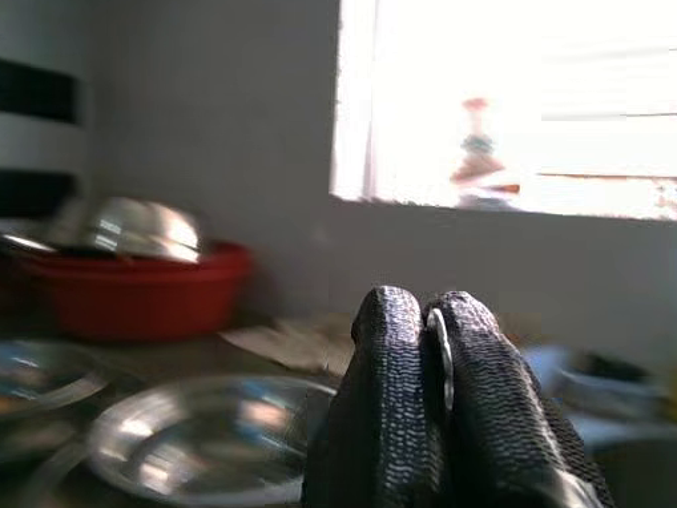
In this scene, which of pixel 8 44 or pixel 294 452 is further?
pixel 8 44

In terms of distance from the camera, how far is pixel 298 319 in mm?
823

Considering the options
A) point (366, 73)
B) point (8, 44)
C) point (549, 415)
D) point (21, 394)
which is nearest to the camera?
point (549, 415)

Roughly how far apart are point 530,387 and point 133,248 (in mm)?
644

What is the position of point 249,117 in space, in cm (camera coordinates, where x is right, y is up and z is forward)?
(-13.9, 21.5, 86.8)

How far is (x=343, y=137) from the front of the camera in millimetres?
799

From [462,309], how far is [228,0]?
92.4 cm

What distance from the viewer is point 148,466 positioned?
0.329m

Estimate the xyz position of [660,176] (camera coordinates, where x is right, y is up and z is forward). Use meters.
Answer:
(0.409, 0.099, 0.662)

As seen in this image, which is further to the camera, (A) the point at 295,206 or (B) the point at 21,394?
(A) the point at 295,206

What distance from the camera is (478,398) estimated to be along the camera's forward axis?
6.5 centimetres

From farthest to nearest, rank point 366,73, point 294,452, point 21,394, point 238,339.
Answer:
point 366,73 → point 238,339 → point 21,394 → point 294,452

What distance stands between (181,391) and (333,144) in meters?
0.509

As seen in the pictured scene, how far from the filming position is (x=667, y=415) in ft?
1.591

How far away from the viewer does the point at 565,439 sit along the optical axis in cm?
6.0

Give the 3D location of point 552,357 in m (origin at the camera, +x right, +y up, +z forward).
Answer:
(0.207, -0.100, 0.507)

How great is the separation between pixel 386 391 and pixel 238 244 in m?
0.836

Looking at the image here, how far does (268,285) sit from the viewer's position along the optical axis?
2.810ft

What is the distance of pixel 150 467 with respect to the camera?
1.082ft

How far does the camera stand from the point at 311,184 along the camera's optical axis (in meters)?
0.811

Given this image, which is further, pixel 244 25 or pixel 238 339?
pixel 244 25

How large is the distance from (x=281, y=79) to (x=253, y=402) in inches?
23.44

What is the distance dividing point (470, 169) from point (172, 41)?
554 mm
